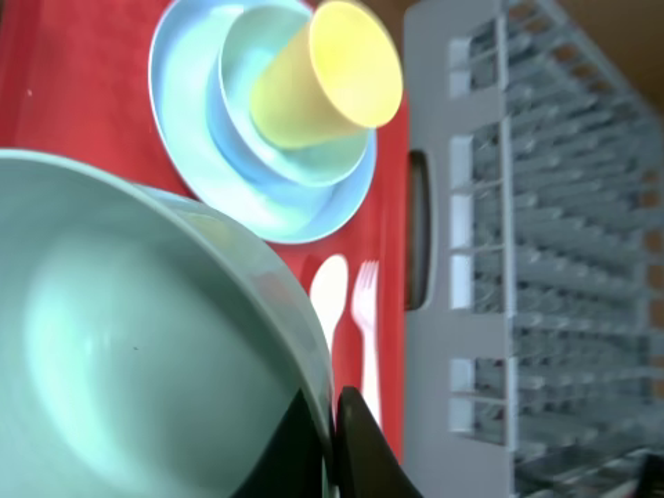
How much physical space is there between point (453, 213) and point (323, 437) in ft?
1.081

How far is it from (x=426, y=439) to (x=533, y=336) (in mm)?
216

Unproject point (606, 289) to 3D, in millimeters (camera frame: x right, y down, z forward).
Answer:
(384, 57, 622)

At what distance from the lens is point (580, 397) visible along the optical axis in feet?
1.848

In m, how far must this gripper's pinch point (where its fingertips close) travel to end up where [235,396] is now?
0.050

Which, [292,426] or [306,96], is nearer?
[292,426]

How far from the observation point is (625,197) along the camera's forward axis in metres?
0.673

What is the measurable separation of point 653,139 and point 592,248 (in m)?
0.262

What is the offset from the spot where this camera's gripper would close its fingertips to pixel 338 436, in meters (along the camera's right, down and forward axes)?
(0.002, -0.001, -0.017)

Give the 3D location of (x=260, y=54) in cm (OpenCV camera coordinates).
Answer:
(-4.9, -13.5, 31.2)

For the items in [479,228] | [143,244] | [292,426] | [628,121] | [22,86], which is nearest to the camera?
[292,426]

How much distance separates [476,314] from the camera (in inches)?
13.81

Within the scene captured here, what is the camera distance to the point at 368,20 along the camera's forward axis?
0.889ft

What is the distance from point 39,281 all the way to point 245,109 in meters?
0.210

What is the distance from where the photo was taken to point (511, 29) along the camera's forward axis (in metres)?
0.481

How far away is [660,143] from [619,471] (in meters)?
0.507

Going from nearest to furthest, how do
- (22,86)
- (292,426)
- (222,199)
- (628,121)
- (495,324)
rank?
1. (292,426)
2. (22,86)
3. (222,199)
4. (495,324)
5. (628,121)

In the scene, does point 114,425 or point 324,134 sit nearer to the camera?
point 114,425

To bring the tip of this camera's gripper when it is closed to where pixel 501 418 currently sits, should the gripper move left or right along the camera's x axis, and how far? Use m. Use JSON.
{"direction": "right", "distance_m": 0.125}

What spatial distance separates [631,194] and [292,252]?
0.605 m

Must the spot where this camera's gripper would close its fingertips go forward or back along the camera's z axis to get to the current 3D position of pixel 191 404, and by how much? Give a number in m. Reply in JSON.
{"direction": "forward", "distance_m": 0.042}

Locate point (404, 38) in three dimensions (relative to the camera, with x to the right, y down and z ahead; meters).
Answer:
(0.073, -0.212, 0.451)

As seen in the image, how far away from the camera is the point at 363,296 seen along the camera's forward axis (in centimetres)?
36.5

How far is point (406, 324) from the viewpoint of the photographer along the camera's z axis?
0.396 m

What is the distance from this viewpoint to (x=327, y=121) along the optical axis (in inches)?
10.32

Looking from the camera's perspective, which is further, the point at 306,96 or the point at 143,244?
the point at 306,96

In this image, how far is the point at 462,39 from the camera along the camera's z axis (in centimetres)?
39.8
